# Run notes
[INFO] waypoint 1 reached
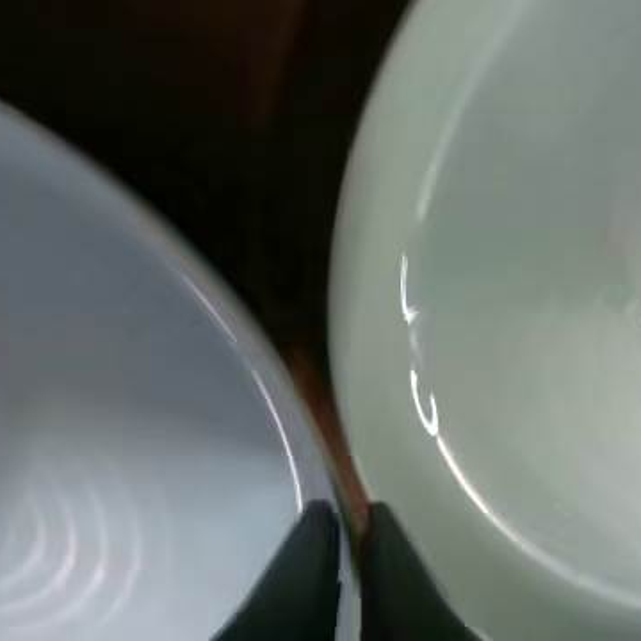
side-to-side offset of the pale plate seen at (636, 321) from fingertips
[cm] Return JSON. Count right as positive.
{"right_cm": 5.6}
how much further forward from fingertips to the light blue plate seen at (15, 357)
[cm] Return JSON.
{"result_cm": 2.5}
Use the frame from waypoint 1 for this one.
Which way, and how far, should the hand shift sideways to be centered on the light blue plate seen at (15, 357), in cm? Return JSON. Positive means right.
{"right_cm": -6.3}
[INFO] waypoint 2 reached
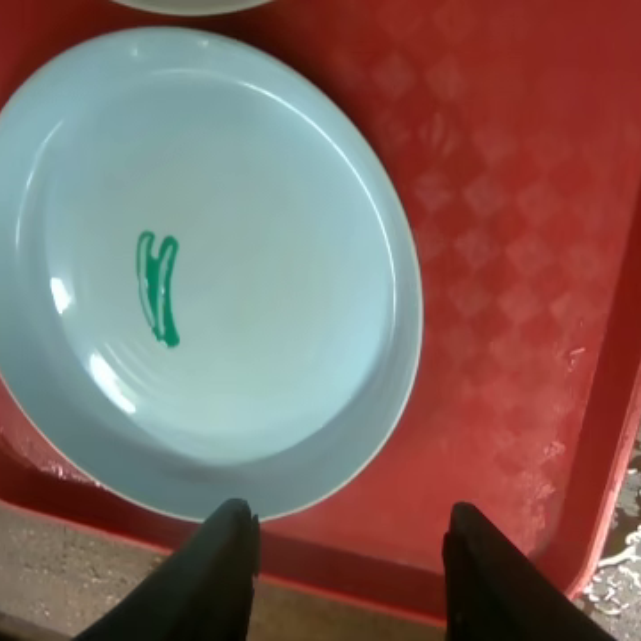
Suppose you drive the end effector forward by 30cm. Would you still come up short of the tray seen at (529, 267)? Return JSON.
{"result": false}
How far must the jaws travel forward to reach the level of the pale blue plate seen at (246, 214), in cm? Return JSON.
{"result_cm": 14.1}
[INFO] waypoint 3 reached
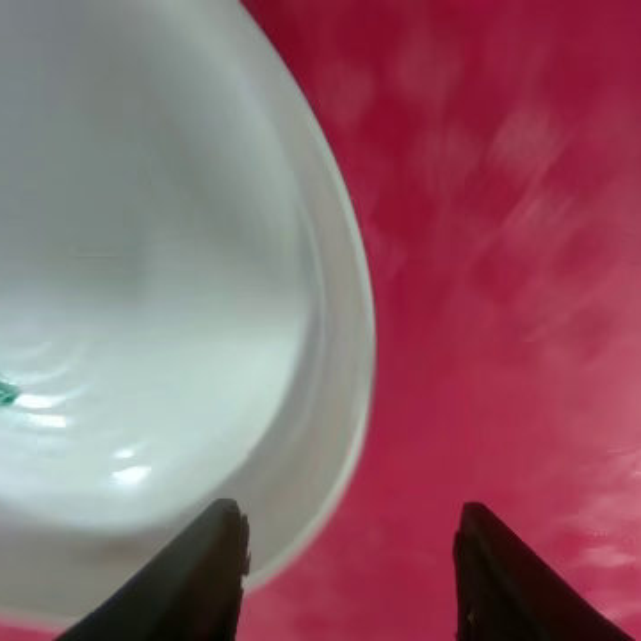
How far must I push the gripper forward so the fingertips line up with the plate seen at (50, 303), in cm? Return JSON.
{"result_cm": 5.8}
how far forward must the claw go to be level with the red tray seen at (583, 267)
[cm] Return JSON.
{"result_cm": 4.7}
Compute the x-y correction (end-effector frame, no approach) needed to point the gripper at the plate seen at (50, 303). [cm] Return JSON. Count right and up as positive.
{"right_cm": -7.3, "up_cm": 1.6}
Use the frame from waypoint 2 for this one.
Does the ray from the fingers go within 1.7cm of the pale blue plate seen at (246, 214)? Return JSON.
{"result": false}
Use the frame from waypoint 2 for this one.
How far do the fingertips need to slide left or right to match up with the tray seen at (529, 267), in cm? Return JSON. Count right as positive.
{"right_cm": 6.3}
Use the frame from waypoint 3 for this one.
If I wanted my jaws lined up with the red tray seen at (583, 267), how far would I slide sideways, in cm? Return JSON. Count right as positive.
{"right_cm": 5.1}
